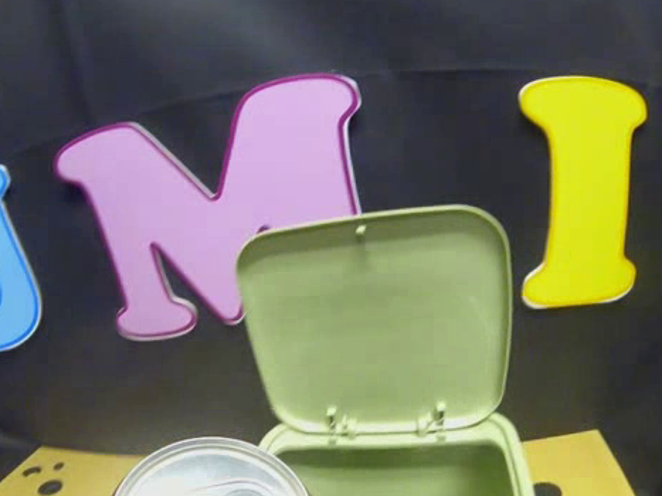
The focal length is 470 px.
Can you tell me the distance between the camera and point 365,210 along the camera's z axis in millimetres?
463

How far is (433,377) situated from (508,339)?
0.216 ft

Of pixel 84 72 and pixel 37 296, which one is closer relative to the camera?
pixel 84 72

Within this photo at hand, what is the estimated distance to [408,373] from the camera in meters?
0.32

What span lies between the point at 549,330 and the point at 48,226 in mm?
622

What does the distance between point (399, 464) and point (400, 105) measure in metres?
0.37

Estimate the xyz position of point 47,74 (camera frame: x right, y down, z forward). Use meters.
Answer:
(-0.297, -0.244, 0.414)

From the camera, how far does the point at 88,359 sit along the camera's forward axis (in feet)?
1.83

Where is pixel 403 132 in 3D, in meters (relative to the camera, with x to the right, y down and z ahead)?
(0.075, -0.128, 0.433)

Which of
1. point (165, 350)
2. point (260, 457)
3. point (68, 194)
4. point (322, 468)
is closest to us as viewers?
point (260, 457)

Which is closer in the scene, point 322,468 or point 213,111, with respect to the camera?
point 322,468

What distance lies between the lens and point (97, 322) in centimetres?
52.8

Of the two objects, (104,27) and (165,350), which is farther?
(165,350)

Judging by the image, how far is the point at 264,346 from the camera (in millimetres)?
332

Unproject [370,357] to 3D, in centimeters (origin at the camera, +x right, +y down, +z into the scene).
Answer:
(3.1, 8.9, 32.5)

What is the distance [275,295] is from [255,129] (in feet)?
0.69

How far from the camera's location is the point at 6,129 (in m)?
0.43

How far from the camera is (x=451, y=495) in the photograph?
359 mm

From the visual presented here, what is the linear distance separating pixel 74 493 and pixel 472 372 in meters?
0.70

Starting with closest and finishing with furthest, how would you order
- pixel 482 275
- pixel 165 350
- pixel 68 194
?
1. pixel 482 275
2. pixel 68 194
3. pixel 165 350

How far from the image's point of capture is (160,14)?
0.40 metres

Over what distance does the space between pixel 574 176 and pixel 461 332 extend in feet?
0.86

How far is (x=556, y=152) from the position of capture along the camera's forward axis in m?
0.42
